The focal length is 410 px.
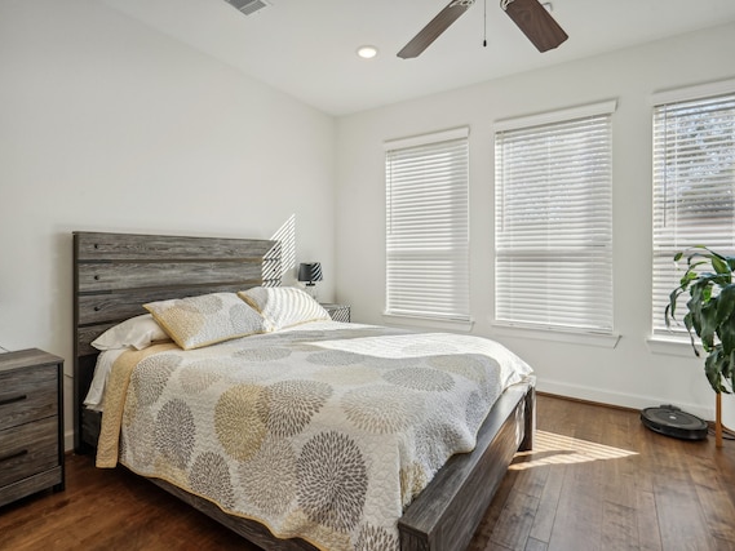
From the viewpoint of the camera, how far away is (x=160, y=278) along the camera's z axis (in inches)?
111

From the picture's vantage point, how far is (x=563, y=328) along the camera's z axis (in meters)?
3.42

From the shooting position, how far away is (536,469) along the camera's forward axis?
2295 mm

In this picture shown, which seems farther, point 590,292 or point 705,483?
point 590,292

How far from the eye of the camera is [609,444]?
260cm

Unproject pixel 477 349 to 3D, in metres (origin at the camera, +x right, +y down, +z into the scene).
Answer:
(0.63, 0.42, 2.33)

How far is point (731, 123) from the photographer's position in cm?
282

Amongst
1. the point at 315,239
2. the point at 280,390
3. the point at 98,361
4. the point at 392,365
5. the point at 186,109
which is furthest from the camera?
the point at 315,239

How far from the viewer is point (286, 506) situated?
1.44 meters

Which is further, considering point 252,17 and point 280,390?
point 252,17

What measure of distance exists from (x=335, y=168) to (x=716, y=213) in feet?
11.3

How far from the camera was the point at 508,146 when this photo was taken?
3.64m

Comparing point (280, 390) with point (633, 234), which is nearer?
point (280, 390)

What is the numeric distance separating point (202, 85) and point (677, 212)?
3733mm

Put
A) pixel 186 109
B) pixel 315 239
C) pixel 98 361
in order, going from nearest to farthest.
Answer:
1. pixel 98 361
2. pixel 186 109
3. pixel 315 239

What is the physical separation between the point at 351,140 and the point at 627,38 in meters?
2.60

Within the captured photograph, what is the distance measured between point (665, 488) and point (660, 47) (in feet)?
9.84

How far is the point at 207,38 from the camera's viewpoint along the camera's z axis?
2.98 m

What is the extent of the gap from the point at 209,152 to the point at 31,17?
4.14ft

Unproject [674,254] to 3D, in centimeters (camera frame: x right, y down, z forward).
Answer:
(224, -15, 298)

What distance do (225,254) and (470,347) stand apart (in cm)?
207

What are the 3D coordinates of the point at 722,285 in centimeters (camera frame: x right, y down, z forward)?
(204, 6, 235)

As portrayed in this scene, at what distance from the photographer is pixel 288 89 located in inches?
153
